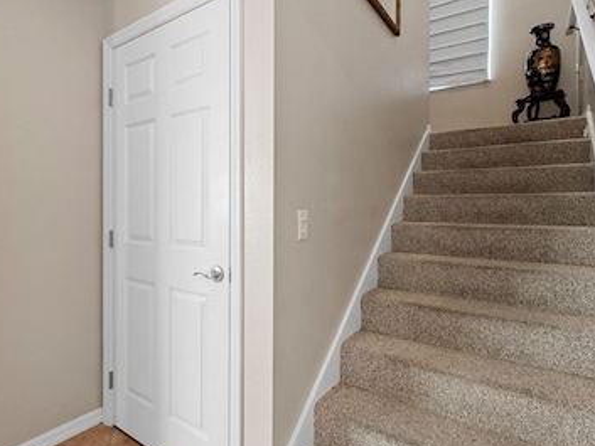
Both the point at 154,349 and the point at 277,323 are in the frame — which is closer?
the point at 277,323

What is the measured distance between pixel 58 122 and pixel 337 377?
1.91m

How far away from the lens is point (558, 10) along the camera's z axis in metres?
4.25

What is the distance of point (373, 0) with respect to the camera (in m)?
2.33

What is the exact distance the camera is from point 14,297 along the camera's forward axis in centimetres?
173

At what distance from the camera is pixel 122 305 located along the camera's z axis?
82.7 inches

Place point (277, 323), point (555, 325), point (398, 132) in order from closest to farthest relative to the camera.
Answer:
point (277, 323), point (555, 325), point (398, 132)

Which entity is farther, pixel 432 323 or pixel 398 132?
pixel 398 132

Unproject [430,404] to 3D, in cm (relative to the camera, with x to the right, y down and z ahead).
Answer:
(50, 73, 179)

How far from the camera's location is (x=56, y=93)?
1.88 metres

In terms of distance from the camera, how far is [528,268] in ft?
6.99

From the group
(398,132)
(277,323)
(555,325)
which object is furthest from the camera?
(398,132)

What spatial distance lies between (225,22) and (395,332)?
1662 millimetres

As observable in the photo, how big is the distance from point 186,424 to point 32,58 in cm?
195

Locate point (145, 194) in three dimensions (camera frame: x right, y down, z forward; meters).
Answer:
(-0.80, -0.15, 1.97)

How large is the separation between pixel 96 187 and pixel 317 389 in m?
1.55

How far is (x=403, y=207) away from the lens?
9.64 feet

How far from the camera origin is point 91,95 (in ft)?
6.72

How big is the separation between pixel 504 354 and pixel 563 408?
326mm

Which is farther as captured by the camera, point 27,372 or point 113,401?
point 113,401

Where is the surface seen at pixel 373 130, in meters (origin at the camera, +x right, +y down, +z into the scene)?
(0.41, -0.55, 2.47)

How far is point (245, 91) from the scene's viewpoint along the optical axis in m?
1.57

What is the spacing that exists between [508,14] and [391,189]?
294 centimetres
